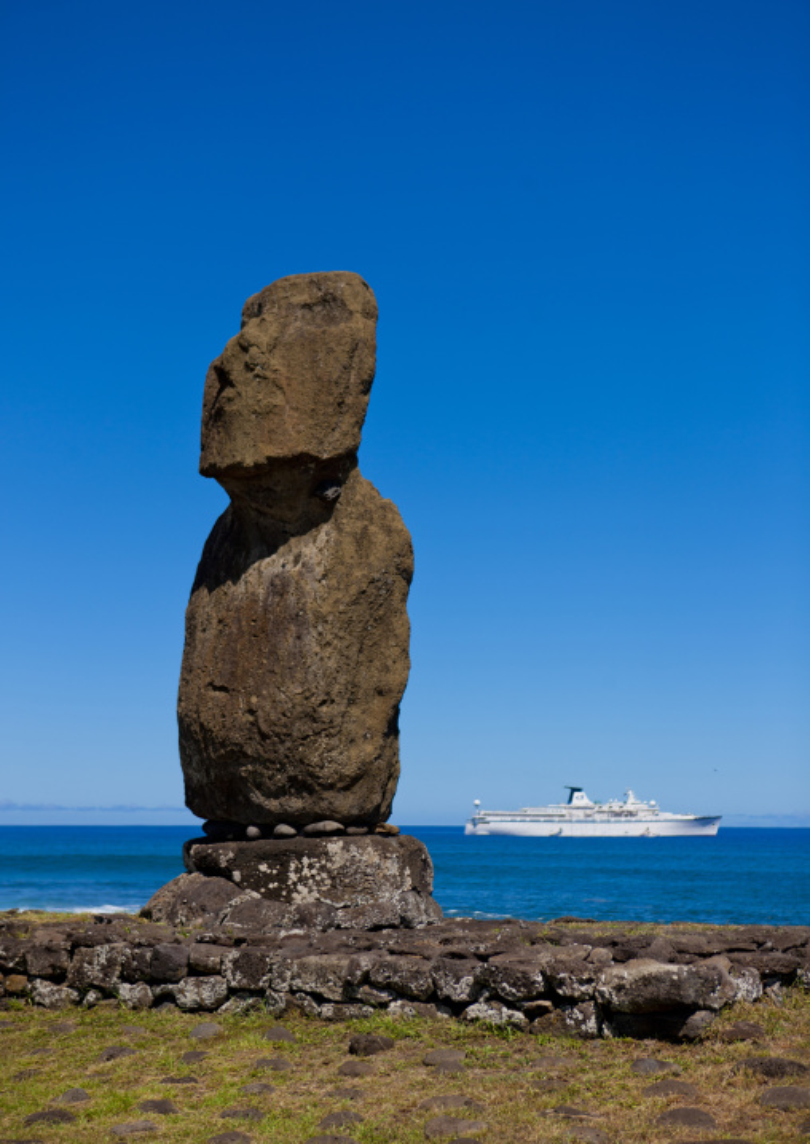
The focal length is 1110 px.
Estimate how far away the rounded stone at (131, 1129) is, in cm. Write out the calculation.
Opposite edges: (110, 1132), (155, 1124)
Real span ≈ 25.9 cm
Span in the image = √((155 - 110)² + (1132 - 1124)²) = 46 px
Distance from the camera = focal length × real span / span in the image = 1110 × 25.9 / 46 = 625.0 cm
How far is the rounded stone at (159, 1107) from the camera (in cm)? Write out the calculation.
Opposite edges: (136, 1106), (177, 1109)
Real span ≈ 24.2 cm
Span in the image = √((177 - 136)² + (1109 - 1106)²) = 41 px
Distance from the camera = focal length × real span / span in the image = 1110 × 24.2 / 41 = 655.2 cm
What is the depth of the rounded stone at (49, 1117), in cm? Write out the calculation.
Opposite edges: (24, 1118), (74, 1115)
Real span ≈ 29.7 cm
Span in the image = √((74 - 24)² + (1118 - 1115)²) = 50 px
Distance from the camera = focal length × real span / span in the image = 1110 × 29.7 / 50 = 659.3 cm
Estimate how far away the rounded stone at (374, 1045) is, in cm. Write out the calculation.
Opposite edges: (348, 1045), (394, 1045)
Real span ≈ 31.6 cm
Span in the image = 394 - 348 = 46 px
Distance from the camera = focal length × real span / span in the image = 1110 × 31.6 / 46 = 762.5 cm
